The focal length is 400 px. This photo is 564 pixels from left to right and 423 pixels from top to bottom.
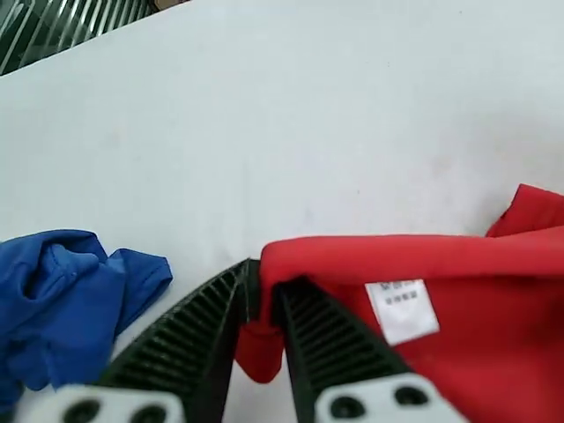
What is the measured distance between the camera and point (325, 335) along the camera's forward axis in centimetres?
9.7

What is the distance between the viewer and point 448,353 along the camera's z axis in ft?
0.511

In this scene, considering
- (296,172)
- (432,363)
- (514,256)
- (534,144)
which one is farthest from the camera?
(296,172)

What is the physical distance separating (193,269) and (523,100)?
0.703 ft

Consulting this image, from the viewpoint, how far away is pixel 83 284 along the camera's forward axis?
0.216 m

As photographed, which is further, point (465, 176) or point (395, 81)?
point (395, 81)

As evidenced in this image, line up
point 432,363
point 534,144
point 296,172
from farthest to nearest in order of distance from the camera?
point 296,172 → point 534,144 → point 432,363

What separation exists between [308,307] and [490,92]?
0.192 metres

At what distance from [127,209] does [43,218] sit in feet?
0.263

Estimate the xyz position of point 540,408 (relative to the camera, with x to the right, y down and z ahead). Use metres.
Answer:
(0.092, 0.070, 0.141)

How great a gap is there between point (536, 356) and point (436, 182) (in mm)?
98

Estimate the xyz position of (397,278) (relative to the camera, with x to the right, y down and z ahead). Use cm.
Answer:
(3.9, 2.2, 13.4)

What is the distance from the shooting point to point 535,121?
21.5cm

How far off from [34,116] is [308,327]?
400 millimetres

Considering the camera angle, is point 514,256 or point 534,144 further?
point 534,144

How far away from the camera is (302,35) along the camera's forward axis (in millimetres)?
313

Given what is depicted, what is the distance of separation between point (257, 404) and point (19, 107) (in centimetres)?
39.1

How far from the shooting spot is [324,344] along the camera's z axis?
0.310 feet

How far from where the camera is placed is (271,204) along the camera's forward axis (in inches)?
9.72

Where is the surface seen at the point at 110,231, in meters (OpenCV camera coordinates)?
(-0.121, 0.014, 0.282)

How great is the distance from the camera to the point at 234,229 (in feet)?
0.810

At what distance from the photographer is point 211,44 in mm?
348

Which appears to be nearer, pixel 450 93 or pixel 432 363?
pixel 432 363
